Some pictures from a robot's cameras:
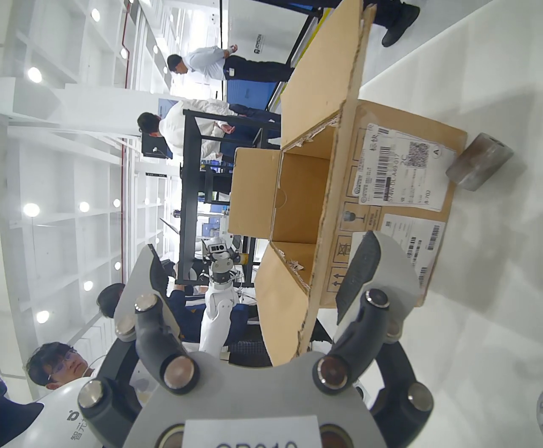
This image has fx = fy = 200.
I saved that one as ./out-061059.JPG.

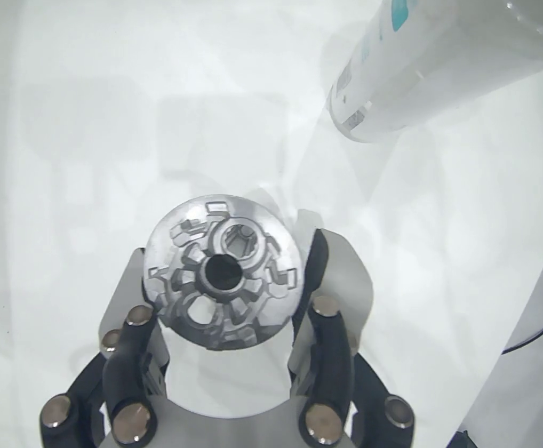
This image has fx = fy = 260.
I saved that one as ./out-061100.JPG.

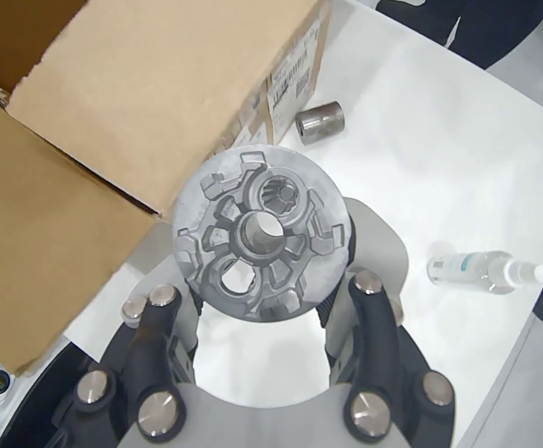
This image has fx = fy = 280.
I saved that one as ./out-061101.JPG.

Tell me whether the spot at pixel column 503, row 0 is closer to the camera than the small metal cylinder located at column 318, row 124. No
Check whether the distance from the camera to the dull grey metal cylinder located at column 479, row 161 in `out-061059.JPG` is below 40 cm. Yes
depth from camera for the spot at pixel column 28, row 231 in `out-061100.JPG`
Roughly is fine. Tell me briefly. The depth is 14 cm.
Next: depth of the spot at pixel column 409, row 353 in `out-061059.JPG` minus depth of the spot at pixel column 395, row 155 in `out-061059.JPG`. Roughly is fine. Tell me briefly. Around 8 cm deeper.
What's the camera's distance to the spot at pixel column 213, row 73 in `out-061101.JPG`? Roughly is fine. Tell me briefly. Depth: 19 cm.
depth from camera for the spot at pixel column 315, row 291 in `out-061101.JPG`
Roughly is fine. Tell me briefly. It's 9 cm away.
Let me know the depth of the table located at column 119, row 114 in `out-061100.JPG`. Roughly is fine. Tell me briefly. Around 13 cm.
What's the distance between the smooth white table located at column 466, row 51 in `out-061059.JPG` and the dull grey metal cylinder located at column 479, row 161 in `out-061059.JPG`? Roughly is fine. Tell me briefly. I'd say 15 cm.
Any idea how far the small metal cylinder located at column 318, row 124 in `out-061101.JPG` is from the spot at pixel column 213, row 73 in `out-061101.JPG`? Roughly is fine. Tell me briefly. Estimated: 16 cm.
